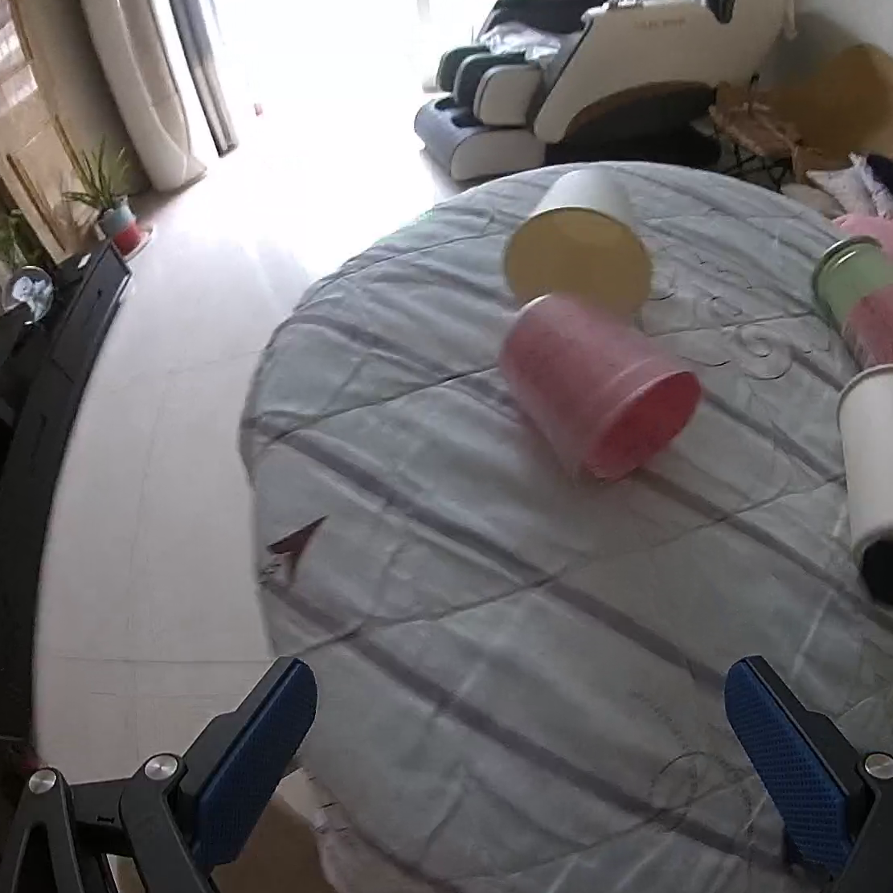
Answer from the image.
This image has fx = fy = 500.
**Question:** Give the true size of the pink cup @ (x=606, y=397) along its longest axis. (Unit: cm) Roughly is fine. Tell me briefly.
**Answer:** The estimated length of the pink cup @ (x=606, y=397) is 8 centimetres.

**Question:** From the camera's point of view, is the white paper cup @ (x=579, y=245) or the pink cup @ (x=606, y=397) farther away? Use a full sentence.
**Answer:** Of the pink cup @ (x=606, y=397) and the white paper cup @ (x=579, y=245), the more remote from the camera is the white paper cup.

